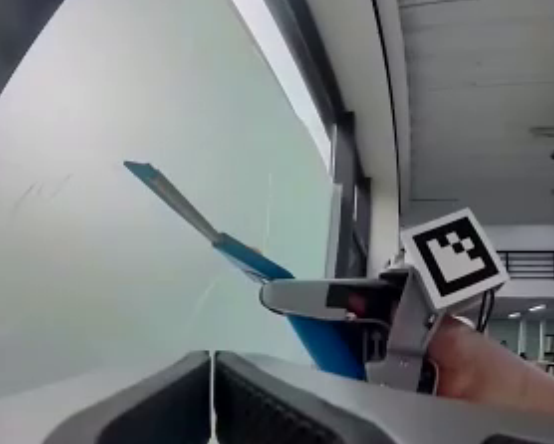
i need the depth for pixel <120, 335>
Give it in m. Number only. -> 0.43
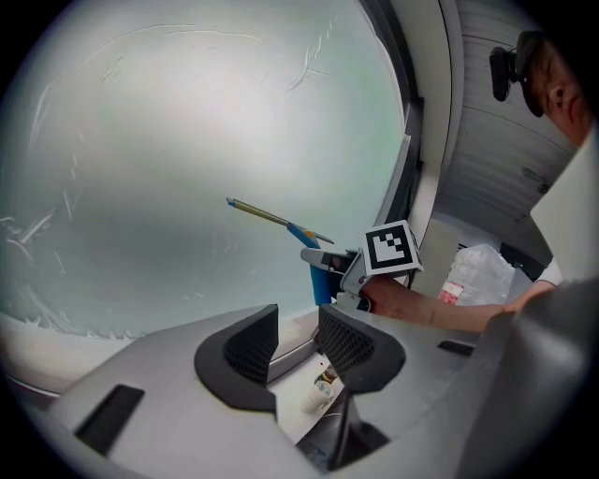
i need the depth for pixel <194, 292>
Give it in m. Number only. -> 0.20
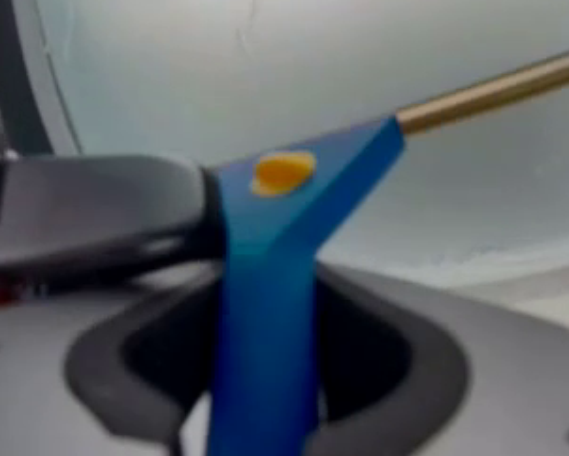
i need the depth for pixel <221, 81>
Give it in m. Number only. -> 0.32
